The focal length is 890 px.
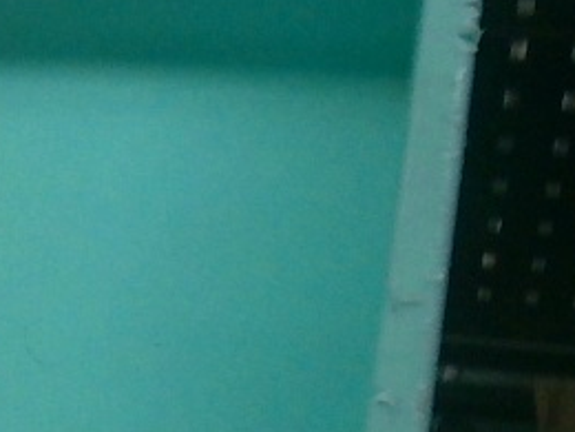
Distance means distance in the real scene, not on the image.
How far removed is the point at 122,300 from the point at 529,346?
64.3 centimetres

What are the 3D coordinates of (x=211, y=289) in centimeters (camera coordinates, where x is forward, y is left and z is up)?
(16.6, 1.4, -1.4)

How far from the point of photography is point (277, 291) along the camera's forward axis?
16.2 centimetres

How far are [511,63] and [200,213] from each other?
1.489 ft

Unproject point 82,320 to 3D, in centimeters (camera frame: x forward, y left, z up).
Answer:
(16.8, 3.9, -2.0)

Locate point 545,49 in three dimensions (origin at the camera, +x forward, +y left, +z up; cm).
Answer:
(57.6, -16.1, 10.3)

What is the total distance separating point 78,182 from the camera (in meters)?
0.178

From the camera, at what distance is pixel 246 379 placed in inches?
6.20

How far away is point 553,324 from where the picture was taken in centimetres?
73.7

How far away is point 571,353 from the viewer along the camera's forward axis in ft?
2.486

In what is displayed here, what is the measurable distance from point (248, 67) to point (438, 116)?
10.9 cm

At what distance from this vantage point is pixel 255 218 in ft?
0.552

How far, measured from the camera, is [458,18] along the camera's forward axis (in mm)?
72

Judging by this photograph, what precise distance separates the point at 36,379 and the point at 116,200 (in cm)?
3.8

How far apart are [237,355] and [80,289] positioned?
34 mm

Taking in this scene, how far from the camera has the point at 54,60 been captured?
0.609ft

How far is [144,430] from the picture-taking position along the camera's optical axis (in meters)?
0.159
